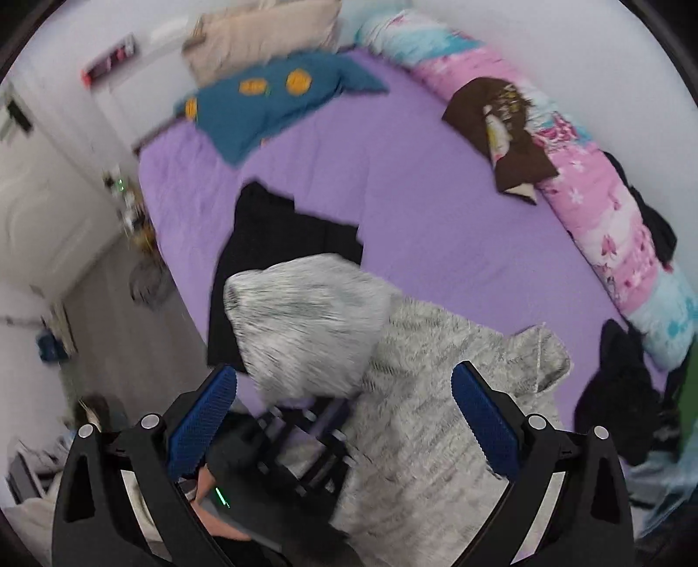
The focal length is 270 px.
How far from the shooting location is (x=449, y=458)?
453mm

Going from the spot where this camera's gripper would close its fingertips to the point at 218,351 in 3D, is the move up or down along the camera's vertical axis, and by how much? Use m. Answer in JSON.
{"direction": "down", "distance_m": 0.081}

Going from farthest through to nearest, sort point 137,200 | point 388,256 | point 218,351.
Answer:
point 137,200
point 388,256
point 218,351

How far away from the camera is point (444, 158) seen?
70.8cm

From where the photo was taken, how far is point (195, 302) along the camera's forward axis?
0.595m

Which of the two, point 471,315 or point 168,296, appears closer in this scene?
point 471,315

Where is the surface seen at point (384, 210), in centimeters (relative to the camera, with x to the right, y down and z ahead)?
(9.9, -20.3, 64.9)

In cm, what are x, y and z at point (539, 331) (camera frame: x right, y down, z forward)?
(41.8, 8.5, 46.5)

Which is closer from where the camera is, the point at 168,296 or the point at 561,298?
the point at 561,298

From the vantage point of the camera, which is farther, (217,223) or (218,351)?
(217,223)

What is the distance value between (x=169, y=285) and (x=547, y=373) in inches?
55.30

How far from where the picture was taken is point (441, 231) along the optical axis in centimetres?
63.7

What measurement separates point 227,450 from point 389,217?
59.8 cm

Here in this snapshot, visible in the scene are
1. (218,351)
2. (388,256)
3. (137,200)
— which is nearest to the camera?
(218,351)

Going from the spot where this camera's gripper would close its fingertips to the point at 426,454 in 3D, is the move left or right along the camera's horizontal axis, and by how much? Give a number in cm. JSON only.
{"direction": "right", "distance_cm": 16.6}

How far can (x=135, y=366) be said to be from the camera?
927mm

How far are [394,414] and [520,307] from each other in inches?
16.20

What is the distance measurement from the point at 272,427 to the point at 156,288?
1164mm

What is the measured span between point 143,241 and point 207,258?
0.582 m

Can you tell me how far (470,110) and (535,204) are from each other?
375 mm

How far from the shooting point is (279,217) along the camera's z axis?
1.790 ft

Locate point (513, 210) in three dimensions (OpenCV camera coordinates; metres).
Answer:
(0.503, -0.243, 0.663)

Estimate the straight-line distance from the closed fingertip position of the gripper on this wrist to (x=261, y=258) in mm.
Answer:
449

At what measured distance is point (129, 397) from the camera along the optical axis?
87.8 cm

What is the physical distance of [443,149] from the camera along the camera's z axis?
71.9 centimetres

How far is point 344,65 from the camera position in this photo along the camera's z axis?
721mm

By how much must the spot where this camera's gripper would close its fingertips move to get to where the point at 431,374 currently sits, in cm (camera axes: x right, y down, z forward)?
(17.7, 13.4, 38.8)
